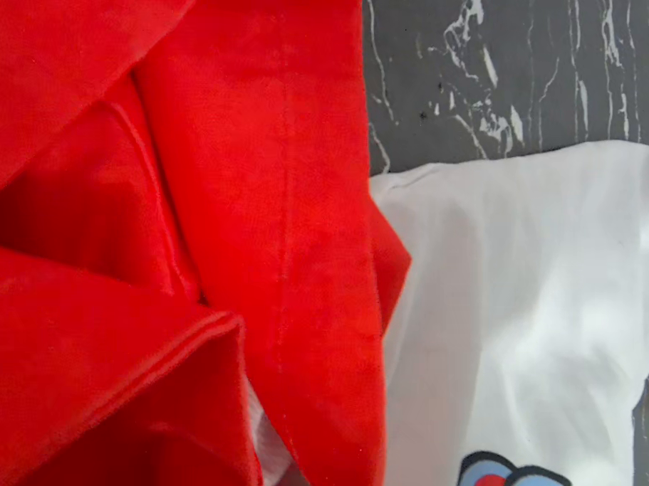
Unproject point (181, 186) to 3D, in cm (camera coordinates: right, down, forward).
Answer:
(-2.8, -1.0, 9.1)

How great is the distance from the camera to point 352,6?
111mm

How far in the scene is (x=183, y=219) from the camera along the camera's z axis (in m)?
0.09

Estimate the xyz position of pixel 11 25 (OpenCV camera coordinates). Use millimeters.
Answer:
(-39, -26, 54)

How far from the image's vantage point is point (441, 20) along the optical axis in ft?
0.70

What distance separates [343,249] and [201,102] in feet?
0.13

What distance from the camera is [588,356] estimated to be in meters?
0.25

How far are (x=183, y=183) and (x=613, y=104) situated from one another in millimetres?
344

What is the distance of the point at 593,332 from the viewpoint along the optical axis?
25.6 cm

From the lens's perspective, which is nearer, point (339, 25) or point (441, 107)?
point (339, 25)

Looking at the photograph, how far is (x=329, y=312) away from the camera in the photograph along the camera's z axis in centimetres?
9.9

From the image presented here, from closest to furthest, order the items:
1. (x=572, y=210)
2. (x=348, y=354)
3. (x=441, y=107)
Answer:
(x=348, y=354) < (x=441, y=107) < (x=572, y=210)

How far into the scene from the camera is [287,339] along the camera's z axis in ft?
0.31

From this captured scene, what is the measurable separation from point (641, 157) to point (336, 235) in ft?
0.89

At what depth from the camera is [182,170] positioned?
0.09 m

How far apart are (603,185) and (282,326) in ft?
0.79

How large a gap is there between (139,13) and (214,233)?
0.128 ft

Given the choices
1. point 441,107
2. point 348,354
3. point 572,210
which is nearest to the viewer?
point 348,354

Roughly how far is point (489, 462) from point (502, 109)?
0.14 meters

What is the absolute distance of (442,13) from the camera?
0.21m

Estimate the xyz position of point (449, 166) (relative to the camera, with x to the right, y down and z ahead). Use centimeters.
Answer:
(4.5, -2.8, 21.4)
